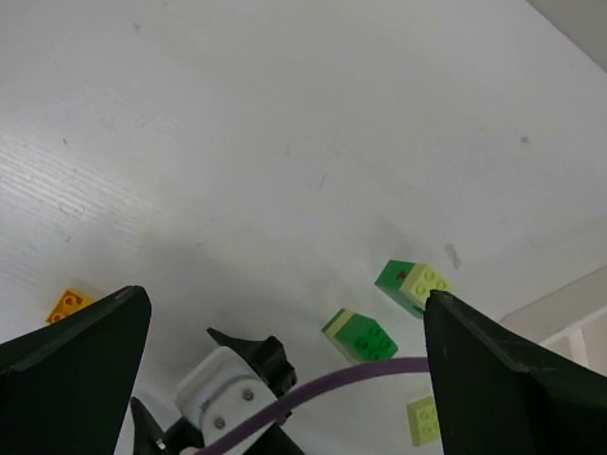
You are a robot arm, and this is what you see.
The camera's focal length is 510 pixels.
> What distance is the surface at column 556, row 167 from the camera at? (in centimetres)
The surface at column 556, row 167 sits about 61.1 cm away.
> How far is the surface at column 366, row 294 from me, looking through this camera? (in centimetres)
Estimated at 51.7 cm.
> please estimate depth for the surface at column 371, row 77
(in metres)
Roughly 0.519 m.
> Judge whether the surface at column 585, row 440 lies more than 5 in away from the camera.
no
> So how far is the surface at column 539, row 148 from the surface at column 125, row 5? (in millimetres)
Somewhere around 474 mm.
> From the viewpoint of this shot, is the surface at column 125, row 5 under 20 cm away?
no
